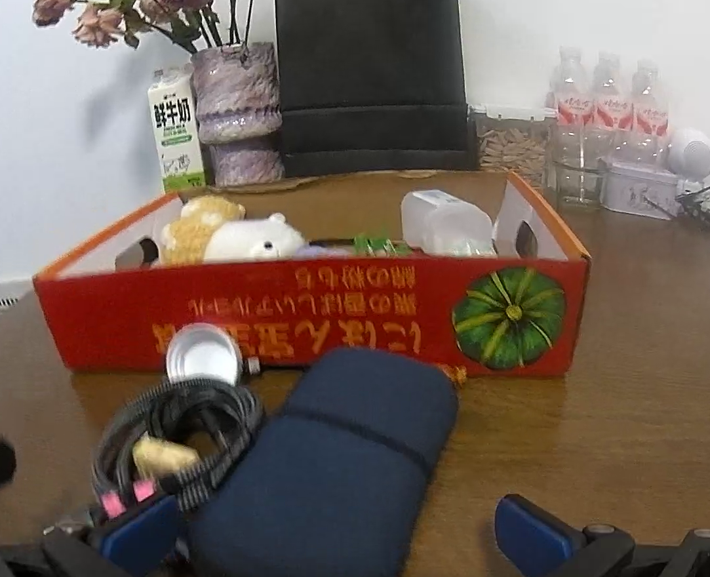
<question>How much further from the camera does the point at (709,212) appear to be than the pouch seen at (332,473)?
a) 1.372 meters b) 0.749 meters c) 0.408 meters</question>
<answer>c)</answer>
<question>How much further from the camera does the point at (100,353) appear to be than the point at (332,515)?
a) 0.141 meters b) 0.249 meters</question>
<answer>a)</answer>
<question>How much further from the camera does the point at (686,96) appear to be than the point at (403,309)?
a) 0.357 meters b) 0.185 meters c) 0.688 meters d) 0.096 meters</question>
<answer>a)</answer>
